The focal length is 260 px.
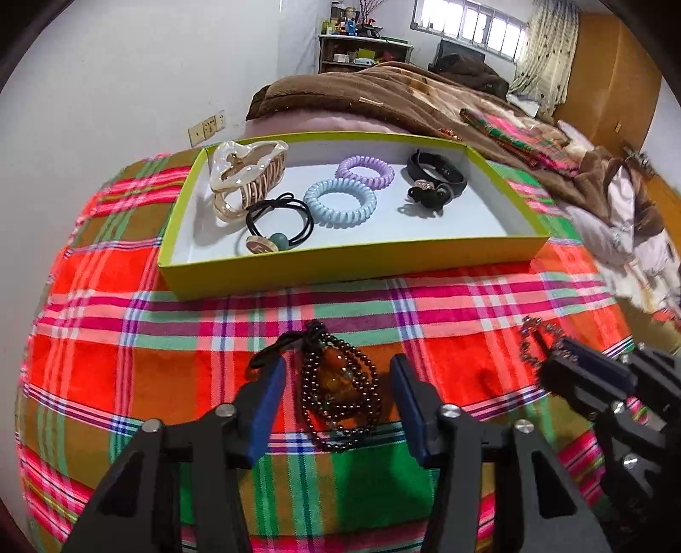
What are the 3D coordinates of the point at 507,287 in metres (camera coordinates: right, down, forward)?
(0.126, -0.004, 0.163)

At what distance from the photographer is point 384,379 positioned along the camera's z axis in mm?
124

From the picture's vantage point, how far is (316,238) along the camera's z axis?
0.566 ft

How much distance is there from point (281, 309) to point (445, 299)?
0.324 feet

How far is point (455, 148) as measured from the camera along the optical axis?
238mm

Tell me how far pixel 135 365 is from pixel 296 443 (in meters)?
0.10

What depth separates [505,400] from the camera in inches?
4.63

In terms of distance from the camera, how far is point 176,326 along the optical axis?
12.9cm

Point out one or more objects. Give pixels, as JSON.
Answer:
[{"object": "blue coil tie", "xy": [340, 202]}, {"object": "dark bead necklace", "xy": [340, 395]}, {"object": "cluttered shelf", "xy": [362, 46]}, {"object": "wooden wardrobe", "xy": [608, 76]}, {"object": "black hair tie", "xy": [277, 221]}, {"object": "window", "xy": [468, 21]}]

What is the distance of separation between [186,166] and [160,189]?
0.04 meters

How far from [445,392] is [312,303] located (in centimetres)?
8.7

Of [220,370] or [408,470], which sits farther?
[220,370]

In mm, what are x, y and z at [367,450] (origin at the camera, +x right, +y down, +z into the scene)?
(14, 72, 104)

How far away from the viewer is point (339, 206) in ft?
0.64

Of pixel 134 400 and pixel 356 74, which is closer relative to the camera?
pixel 134 400

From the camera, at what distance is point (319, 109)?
35.3cm

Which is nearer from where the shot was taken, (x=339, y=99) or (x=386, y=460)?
(x=386, y=460)

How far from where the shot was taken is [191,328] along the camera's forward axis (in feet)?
0.42
